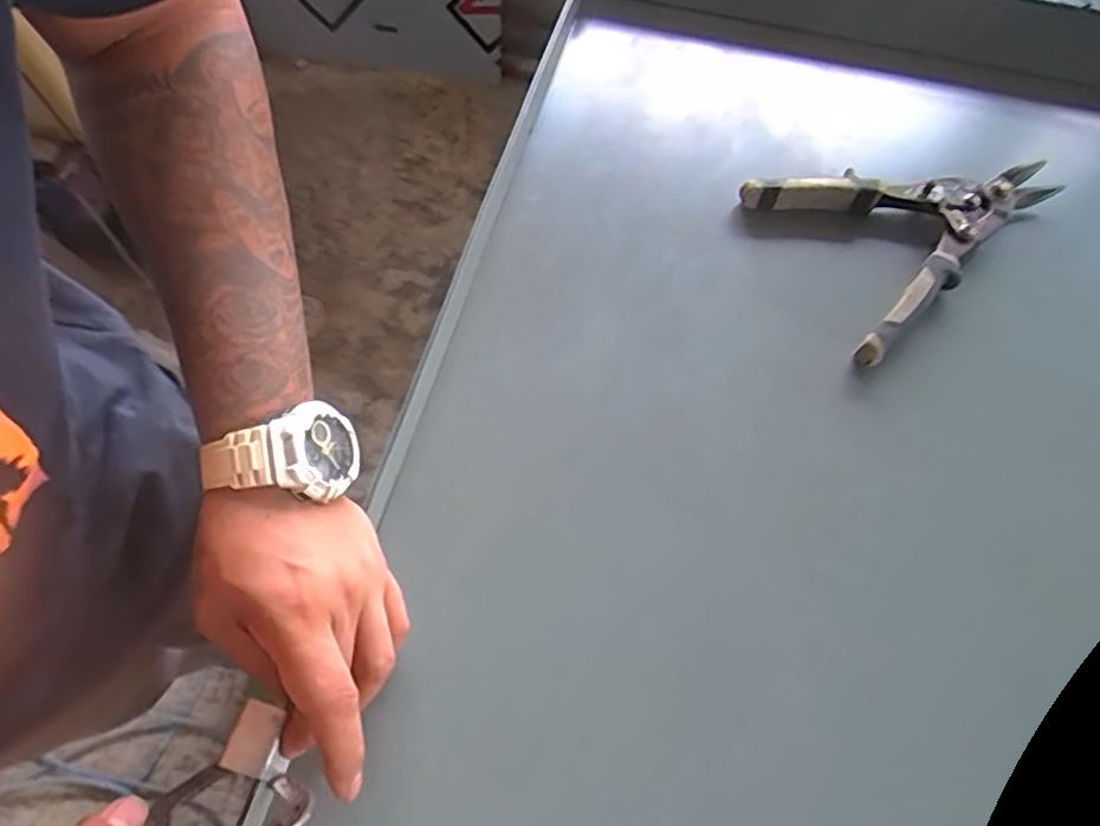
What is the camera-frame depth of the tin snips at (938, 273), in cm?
48.0
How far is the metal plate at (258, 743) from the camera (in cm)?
32.9
